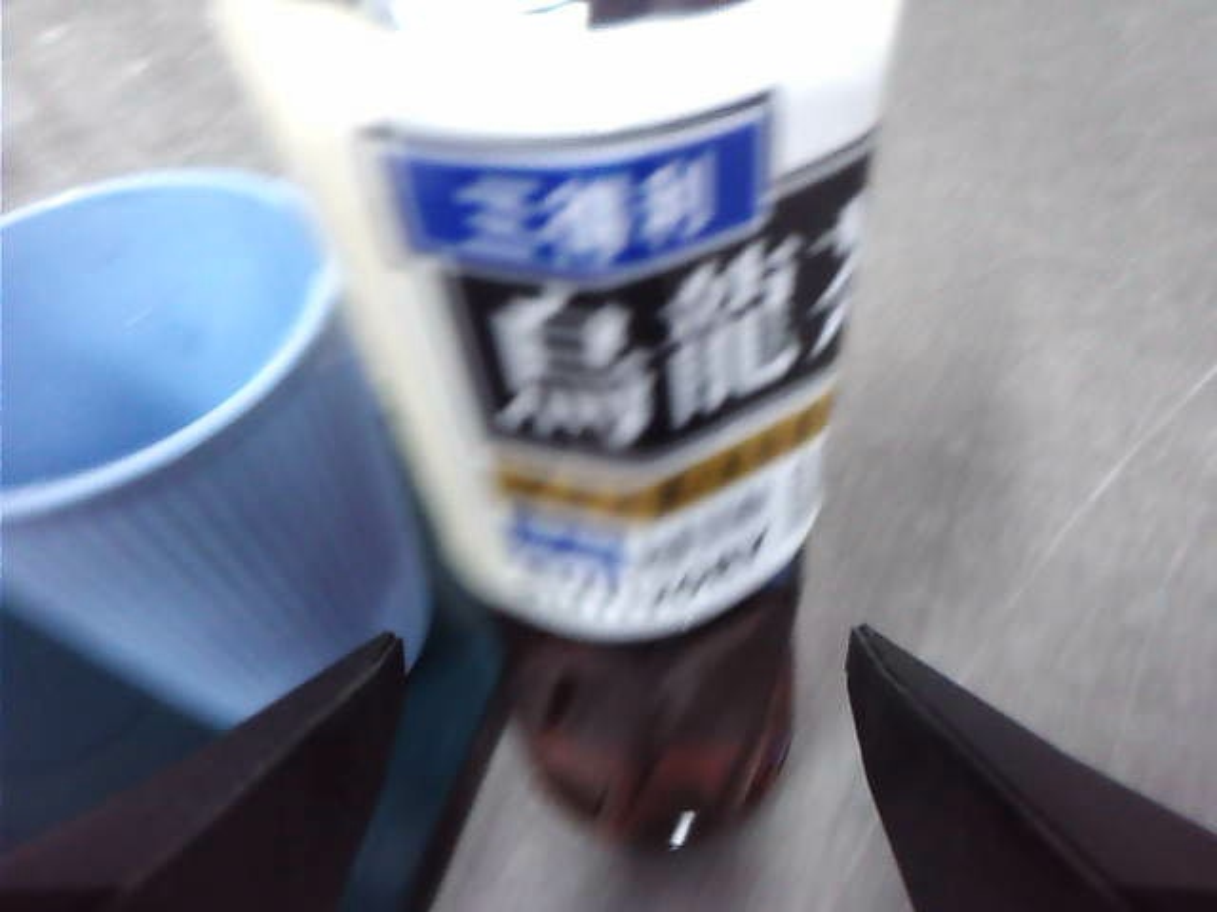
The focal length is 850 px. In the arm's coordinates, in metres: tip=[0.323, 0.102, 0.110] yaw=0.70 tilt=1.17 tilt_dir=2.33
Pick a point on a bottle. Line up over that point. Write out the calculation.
Bottle: pixel (647, 342)
Where the gripper would land: (635, 681)
Offset right in the picture ≈ 0.008 m
Offset up in the picture ≈ -0.007 m, ignoring height (the point only appears above the landing spot because of the viewpoint)
Picture right, in the arm's axes = (cos(yaw), sin(yaw)) = (cos(0.70), sin(0.70)) = (0.765, 0.644)
Picture up, in the arm's axes = (-sin(yaw), cos(yaw)) = (-0.644, 0.765)
Move = offset right · picture right + offset up · picture up = 0.008 · (0.765, 0.644) + (-0.007) · (-0.644, 0.765) = (0.011, 0.000) m
Target = tip + move = (0.323, 0.102) + (0.011, 0.000) = (0.334, 0.102) m
Distance to move = √(0.011² + 0.000²) = 0.011 m
Lined up before moving (within 0.02 m)? 0.011 < 0.02, so yes
